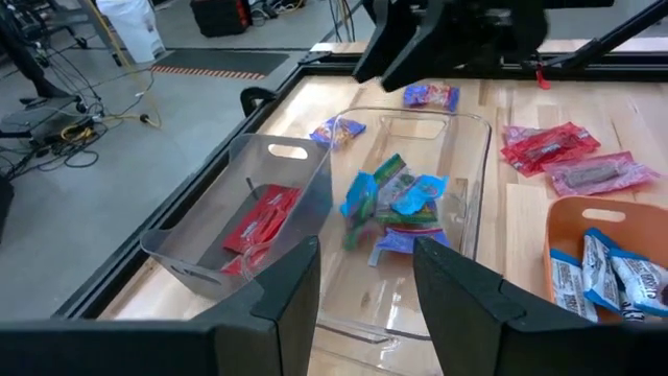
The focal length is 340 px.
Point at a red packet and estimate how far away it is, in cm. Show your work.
Pixel: (562, 144)
Edge pixels: (510, 163), (590, 133)
Apparent size = sqrt((590 - 510)^2 + (163 - 133)^2) = 85 px
Actual size ≈ 11.4 cm
Depth = focal length * actual size / apparent size = 340 * 11.4 / 85 = 45.6 cm
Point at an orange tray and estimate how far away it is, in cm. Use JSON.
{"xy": [631, 222], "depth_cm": 30.8}
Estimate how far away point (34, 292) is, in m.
1.55
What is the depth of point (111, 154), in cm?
239.7
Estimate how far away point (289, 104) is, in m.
0.65
